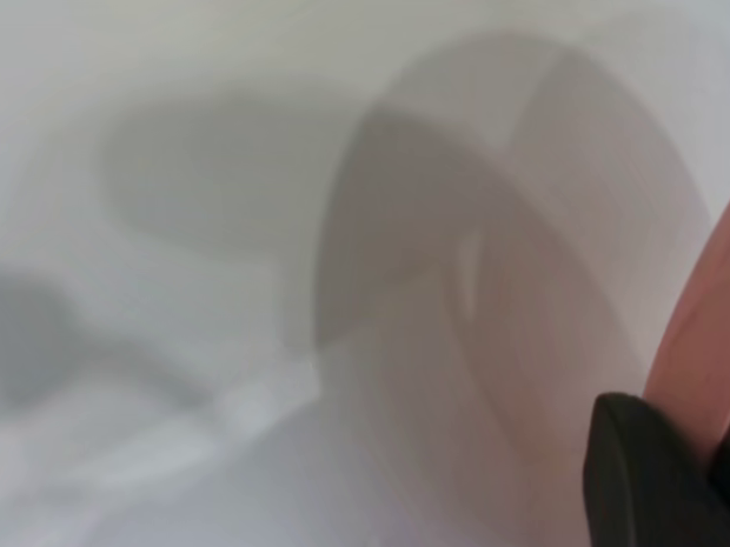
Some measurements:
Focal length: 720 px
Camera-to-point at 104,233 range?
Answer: 12.5 cm
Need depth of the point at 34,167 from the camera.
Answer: 11.8 cm
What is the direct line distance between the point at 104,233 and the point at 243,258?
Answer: 2.7 cm
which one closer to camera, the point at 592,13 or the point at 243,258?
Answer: The point at 243,258
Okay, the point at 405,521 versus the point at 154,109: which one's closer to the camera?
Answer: The point at 154,109
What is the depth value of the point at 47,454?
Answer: 11.8 cm
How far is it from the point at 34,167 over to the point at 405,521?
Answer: 10.9 cm
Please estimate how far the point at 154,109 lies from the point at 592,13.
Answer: 15.5 cm
